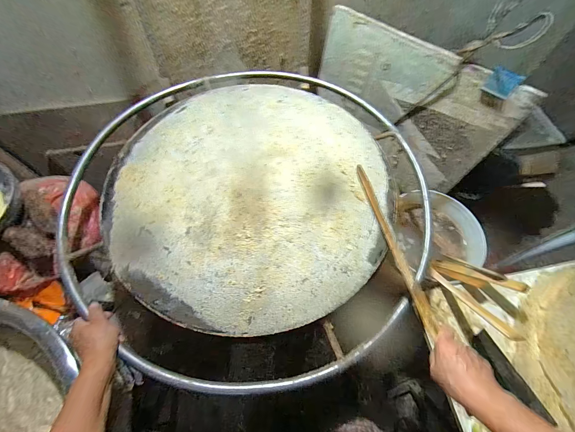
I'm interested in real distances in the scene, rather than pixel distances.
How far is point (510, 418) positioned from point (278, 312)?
1.089 ft

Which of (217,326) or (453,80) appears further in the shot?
(453,80)

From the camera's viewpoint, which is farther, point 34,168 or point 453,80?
point 34,168

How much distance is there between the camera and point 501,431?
30.7 centimetres

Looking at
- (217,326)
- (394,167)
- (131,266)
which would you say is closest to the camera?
(217,326)

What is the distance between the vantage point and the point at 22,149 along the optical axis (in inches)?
36.65

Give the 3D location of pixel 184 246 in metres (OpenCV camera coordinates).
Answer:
(-0.203, 0.060, 0.498)

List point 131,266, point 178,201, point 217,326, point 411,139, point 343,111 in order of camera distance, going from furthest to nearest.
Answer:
point 411,139 > point 343,111 > point 178,201 > point 131,266 > point 217,326

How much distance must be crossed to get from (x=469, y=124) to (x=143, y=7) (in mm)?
943

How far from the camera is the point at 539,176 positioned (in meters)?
1.13

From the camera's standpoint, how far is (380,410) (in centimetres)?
106.8

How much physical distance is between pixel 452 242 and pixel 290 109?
0.63 meters

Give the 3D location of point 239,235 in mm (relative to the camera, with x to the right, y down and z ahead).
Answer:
(-98, 40, 511)

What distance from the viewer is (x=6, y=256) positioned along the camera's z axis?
0.62 m

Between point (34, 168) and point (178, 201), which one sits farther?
point (34, 168)

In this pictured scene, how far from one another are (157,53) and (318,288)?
79.9 centimetres

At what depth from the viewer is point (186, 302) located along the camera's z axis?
0.46 m

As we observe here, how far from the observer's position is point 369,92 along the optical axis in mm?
847

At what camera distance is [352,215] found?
0.54 m

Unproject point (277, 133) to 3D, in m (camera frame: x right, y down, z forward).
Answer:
(-0.026, -0.209, 0.639)

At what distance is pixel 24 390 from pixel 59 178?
51.4cm

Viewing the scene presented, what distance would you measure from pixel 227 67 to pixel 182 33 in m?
0.15

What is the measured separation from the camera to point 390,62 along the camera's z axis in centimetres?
75.6
